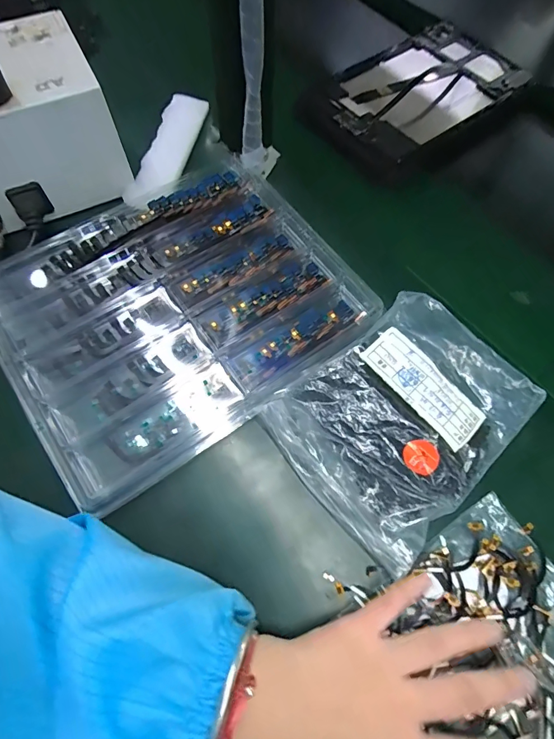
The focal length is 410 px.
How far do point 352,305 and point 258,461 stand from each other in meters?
0.152

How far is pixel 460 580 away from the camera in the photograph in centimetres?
27.3

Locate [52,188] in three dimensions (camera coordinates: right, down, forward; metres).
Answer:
(-0.206, -0.165, 0.376)

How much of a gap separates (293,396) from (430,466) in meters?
0.110

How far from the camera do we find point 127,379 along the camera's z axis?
312 mm

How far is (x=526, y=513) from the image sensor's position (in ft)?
0.960

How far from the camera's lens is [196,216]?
37.0cm

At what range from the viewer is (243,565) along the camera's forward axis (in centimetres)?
27.9

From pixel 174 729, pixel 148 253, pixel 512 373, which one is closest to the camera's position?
pixel 174 729

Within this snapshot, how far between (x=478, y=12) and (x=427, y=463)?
132.2cm

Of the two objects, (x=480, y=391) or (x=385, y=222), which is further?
(x=385, y=222)

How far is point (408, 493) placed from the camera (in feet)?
0.941

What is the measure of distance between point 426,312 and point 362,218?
0.660ft

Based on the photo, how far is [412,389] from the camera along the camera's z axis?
305 millimetres

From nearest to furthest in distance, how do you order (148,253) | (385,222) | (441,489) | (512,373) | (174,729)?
(174,729) → (441,489) → (512,373) → (148,253) → (385,222)

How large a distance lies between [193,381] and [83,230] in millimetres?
175

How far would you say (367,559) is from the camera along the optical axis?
0.279m

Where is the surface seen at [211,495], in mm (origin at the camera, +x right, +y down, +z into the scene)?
(-47, 90, 294)

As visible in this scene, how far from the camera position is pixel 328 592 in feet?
0.889

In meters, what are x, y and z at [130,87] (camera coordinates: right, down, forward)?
(-0.245, -0.470, 0.686)

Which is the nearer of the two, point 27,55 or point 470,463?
point 470,463

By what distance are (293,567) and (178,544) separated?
0.263 ft

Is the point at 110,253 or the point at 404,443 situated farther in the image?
the point at 110,253
